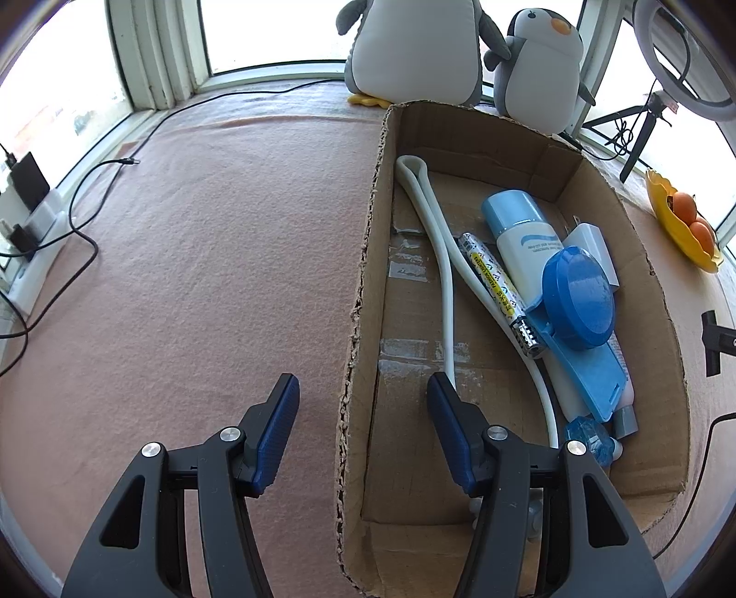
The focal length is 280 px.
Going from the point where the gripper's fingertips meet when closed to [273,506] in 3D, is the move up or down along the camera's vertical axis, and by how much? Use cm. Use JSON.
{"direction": "down", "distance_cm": 5.6}

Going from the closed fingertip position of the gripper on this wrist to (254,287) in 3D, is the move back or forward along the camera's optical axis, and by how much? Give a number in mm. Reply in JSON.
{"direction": "forward", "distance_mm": 25}

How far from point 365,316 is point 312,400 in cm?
6.0

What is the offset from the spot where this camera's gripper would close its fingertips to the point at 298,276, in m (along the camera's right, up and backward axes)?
(-0.037, 0.052, -0.029)

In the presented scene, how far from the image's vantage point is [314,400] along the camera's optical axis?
0.13m

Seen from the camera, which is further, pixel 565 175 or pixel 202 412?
pixel 565 175

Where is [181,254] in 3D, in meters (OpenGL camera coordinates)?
(-0.125, 0.036, -0.166)

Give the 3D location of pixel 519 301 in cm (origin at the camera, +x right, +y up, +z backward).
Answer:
(7.7, 0.3, -12.5)

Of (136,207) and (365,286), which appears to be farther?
(136,207)

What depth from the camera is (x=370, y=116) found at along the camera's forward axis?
0.896 ft

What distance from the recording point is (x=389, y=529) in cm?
9.4

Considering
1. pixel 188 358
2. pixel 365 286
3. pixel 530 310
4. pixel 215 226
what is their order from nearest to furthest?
pixel 365 286
pixel 530 310
pixel 188 358
pixel 215 226

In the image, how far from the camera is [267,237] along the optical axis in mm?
174

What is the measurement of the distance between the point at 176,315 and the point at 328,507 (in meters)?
0.13

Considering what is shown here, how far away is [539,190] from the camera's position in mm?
201

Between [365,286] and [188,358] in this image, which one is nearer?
[365,286]

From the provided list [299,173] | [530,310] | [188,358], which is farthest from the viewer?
[299,173]

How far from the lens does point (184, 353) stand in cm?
13.4

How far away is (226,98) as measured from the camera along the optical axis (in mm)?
319

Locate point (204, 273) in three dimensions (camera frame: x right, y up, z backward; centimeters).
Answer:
(-9.9, 2.1, -15.9)

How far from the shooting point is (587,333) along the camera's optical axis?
93 millimetres

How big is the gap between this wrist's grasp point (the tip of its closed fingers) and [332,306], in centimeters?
4.3

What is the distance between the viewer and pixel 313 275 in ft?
0.53

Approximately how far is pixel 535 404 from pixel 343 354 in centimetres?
10.4

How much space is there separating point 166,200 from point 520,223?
0.27 meters

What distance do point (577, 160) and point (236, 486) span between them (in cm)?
29.2

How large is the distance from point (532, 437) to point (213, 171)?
30.7cm
